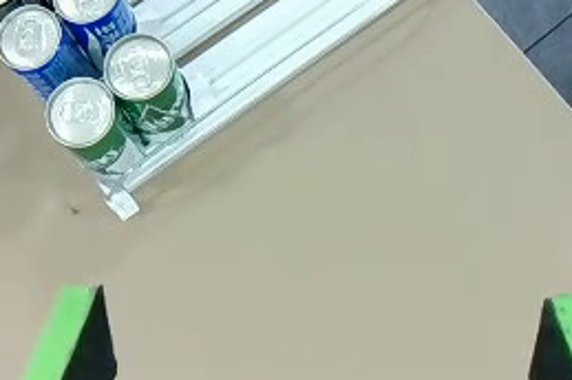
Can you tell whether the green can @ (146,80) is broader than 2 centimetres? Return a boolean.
true
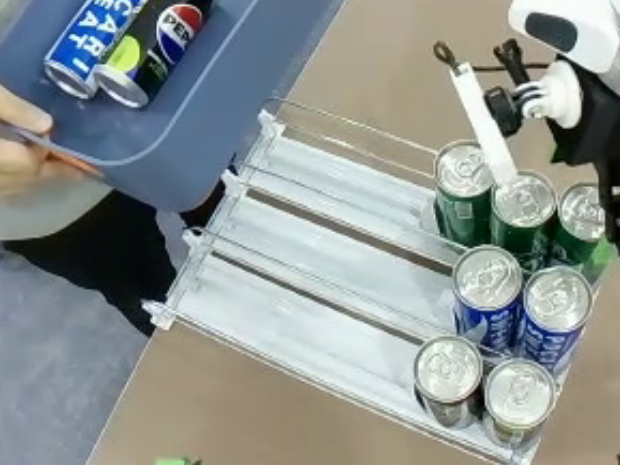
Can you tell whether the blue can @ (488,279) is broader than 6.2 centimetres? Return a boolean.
false
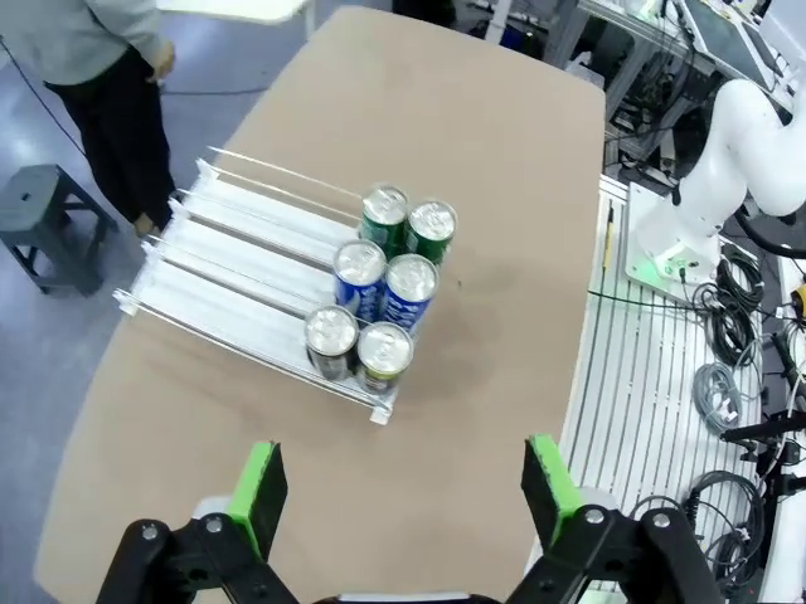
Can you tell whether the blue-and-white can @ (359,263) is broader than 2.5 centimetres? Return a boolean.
true
